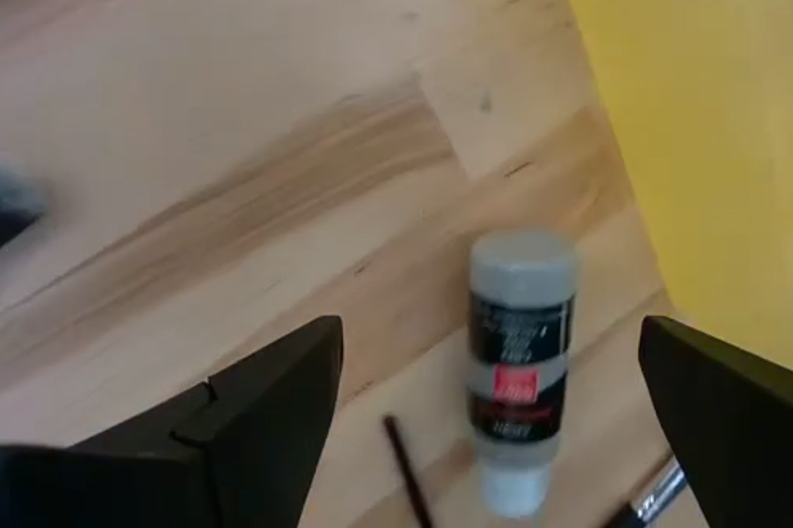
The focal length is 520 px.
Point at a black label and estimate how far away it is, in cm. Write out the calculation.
Location: (516, 335)
Edges: (470, 328), (569, 333)
Span in pixels = √((569 - 470)² + (333 - 328)²) = 99 px
True span ≈ 3.1 cm
Depth = focal length · true span / span in pixels = 520 · 3.1 / 99 = 16.3 cm
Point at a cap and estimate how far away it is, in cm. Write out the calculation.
Location: (516, 487)
Edges: (482, 490), (545, 492)
Span in pixels = √((545 - 482)² + (492 - 490)²) = 63 px
True span ≈ 2.3 cm
Depth = focal length · true span / span in pixels = 520 · 2.3 / 63 = 19.0 cm
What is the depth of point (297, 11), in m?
0.135
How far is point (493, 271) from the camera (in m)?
0.155
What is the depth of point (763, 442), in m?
0.071
